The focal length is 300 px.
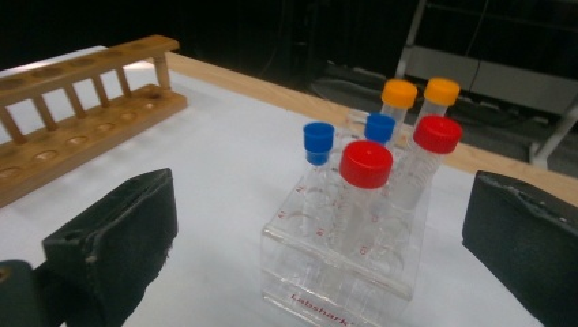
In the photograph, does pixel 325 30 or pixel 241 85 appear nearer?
pixel 241 85

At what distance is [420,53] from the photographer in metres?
1.496

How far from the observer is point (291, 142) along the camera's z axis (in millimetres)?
346

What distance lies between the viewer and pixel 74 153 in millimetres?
282

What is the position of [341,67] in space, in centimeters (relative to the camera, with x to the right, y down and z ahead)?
(39.2, -70.9, 219.3)

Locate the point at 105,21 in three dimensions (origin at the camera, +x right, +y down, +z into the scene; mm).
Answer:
(-755, -587, 1214)

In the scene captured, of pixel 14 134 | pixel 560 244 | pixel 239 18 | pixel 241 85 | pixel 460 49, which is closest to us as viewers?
pixel 560 244

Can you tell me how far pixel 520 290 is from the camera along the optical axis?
7.1 cm

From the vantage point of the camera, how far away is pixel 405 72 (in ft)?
5.196

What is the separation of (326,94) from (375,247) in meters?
1.753

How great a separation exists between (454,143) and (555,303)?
0.306 ft

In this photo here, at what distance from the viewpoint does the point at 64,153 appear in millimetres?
281

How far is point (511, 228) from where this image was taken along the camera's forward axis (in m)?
0.072

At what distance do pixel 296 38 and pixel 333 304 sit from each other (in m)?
1.617

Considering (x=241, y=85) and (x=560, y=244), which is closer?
(x=560, y=244)

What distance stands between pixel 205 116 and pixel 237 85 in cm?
14.7

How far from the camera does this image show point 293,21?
149.8cm
